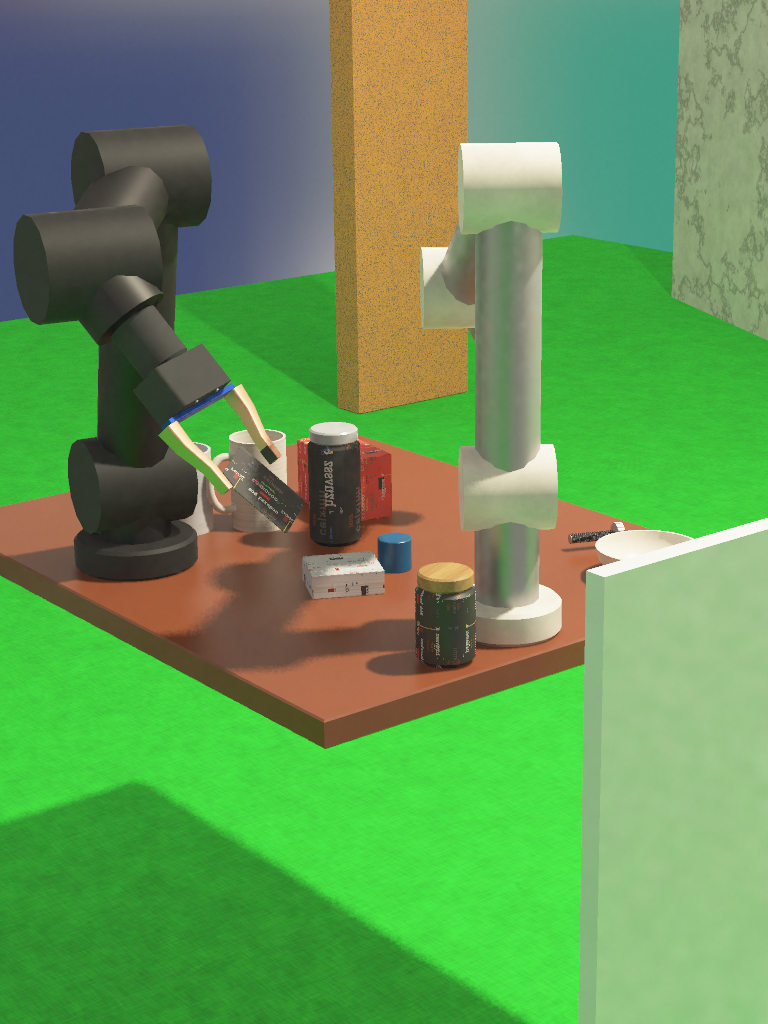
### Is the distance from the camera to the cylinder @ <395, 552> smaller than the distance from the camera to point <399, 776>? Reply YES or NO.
YES

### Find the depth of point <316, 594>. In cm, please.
Roughly 215 centimeters from the viewpoint.

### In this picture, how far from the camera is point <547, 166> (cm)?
Depth: 188 centimeters.

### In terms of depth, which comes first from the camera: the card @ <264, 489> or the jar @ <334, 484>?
The card is closest.

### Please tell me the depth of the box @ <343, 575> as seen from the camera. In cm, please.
Around 215 centimeters.

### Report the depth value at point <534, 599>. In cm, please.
Approximately 203 centimeters.

